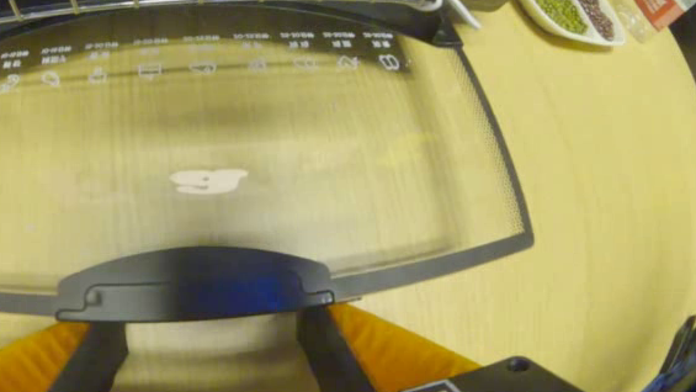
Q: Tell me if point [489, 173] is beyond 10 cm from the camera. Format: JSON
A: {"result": true}
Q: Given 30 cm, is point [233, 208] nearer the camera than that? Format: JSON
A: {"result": true}
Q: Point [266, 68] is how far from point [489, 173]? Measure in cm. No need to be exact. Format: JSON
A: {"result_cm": 14}
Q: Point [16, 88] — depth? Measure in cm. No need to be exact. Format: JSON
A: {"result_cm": 13}
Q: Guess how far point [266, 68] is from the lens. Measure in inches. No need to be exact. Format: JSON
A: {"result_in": 7}
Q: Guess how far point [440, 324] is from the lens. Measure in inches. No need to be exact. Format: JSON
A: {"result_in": 7}
